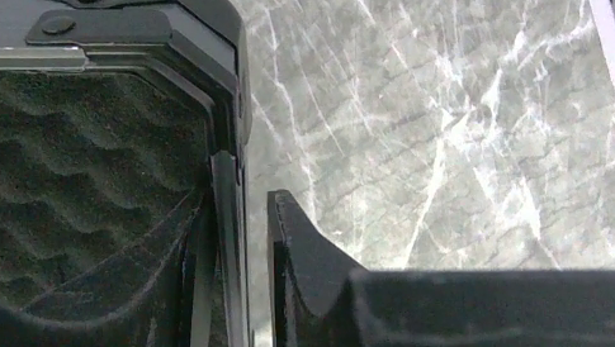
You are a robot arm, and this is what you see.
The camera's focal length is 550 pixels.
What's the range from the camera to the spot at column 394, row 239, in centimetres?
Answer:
The spot at column 394, row 239 appears at a camera distance of 28.9 centimeters.
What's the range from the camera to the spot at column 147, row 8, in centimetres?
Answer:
The spot at column 147, row 8 appears at a camera distance of 10.1 centimeters.
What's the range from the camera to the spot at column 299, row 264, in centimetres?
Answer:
The spot at column 299, row 264 appears at a camera distance of 9.1 centimeters.
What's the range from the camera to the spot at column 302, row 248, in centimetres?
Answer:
The spot at column 302, row 248 appears at a camera distance of 9.8 centimeters.
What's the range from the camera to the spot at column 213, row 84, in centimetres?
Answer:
The spot at column 213, row 84 appears at a camera distance of 10.0 centimeters.
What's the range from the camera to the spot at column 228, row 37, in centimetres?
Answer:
The spot at column 228, row 37 appears at a camera distance of 10.5 centimeters.
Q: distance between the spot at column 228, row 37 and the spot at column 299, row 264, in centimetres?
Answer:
The real-world distance between the spot at column 228, row 37 and the spot at column 299, row 264 is approximately 4.5 centimeters.
